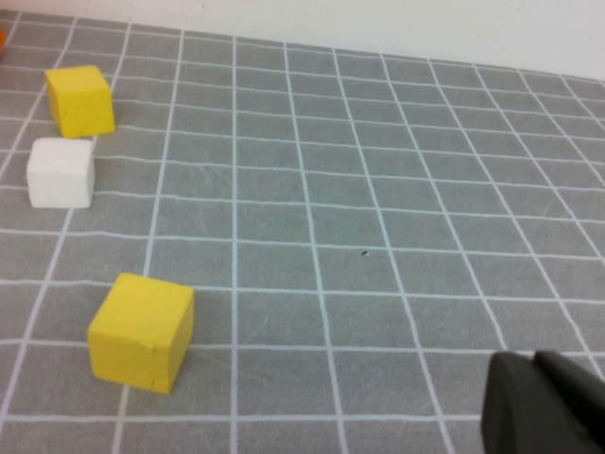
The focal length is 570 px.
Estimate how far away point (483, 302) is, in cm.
33.6
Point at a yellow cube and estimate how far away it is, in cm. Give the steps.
Pixel: (142, 328)
Edges: (128, 384), (152, 279)
Apparent size = sqrt((152 - 128)**2 + (384 - 279)**2) = 108 px
Physical size ~ 4.8 cm
Depth = focal length * physical size / apparent size = 570 * 4.8 / 108 = 25.3 cm
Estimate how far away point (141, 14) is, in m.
0.532
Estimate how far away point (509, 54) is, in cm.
58.6
